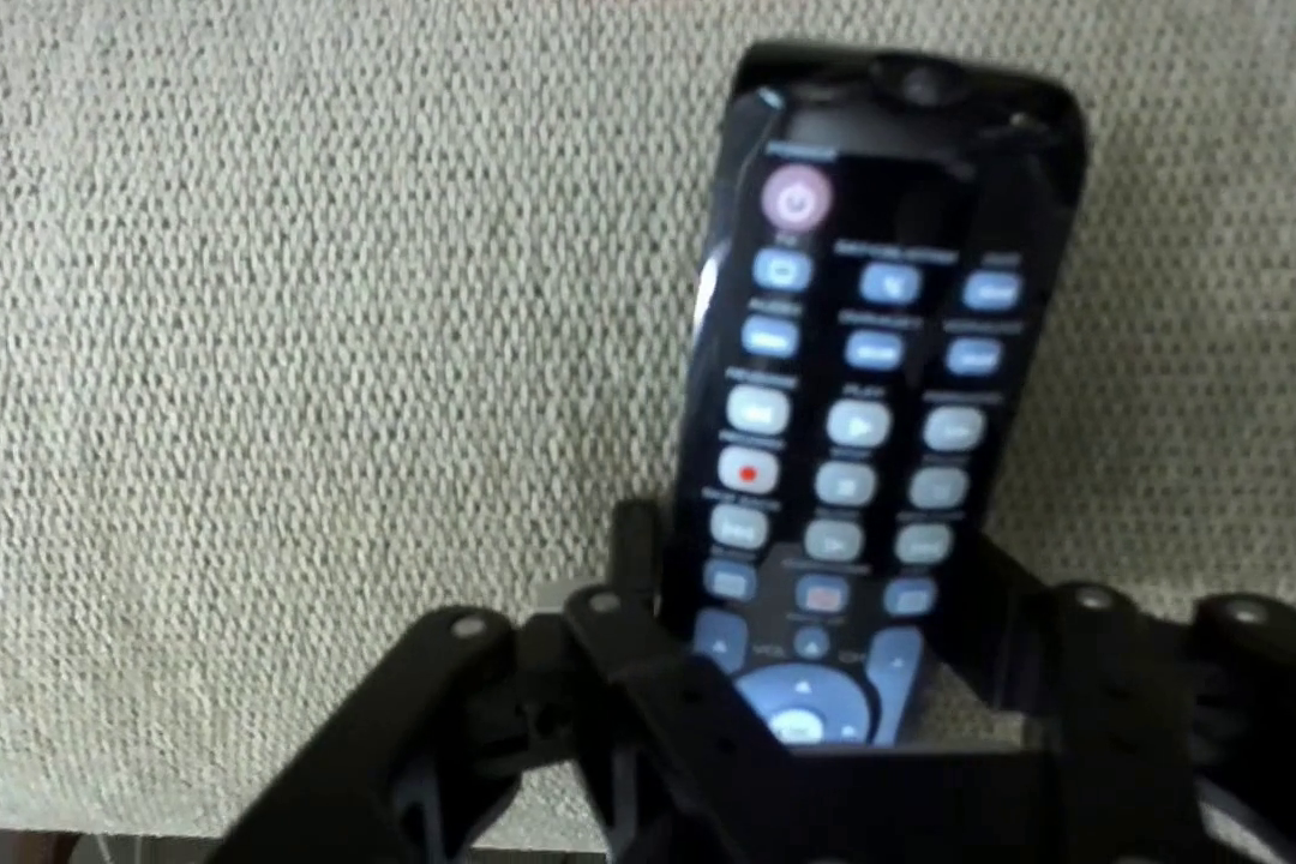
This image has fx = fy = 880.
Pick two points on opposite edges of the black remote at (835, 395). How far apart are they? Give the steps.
Real size ~ 4.7 cm
Opposite edges: (688, 370), (1008, 425)
Size in the image = sqrt((1008 - 688)**2 + (425 - 370)**2) = 325 px
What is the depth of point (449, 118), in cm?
15.7
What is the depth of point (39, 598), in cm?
17.9
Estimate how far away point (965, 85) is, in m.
0.11
